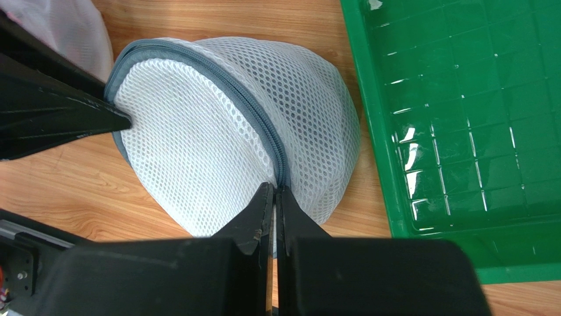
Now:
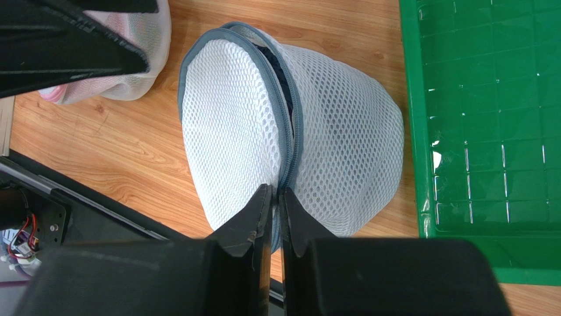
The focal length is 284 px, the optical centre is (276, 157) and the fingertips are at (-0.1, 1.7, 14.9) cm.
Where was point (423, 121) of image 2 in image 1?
[380, 119]
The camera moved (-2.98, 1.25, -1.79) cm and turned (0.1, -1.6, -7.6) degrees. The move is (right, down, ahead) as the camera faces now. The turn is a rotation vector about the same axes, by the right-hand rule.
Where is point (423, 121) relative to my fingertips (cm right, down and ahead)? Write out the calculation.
Match in image 1: (380, 119)
Lens distortion: small
With the camera's turn undone = (380, 119) rotated by (-0.1, 1.6, 7.6) degrees = (393, 134)
Shift in x = 393 − 423 = -30 px
Pixels from centre = 393 − 276 = 117 px
Depth = (focal length × move right − pixels from centre × move ahead) / shift = (284 × (-2.98) − 117 × (-1.79)) / (-30) = (-846.32 − (-209.43)) / (-30) = -636.89 / (-30) = 21.2 cm
Right of the camera = (x − centre x) × depth / focal length = (423 − 276) × 21.2 / 284 = 11.0 cm
Down from the camera = (y − centre y) × depth / focal length = (121 − 157) × 21.2 / 284 = -2.7 cm
Offset = (right, down, depth) − fingertips = (11.0, -2.7, 21.2) − (-0.1, 1.7, 14.9) = (11.1, -4.4, 6.3) cm
Would the fingertips close on that exact spot? no
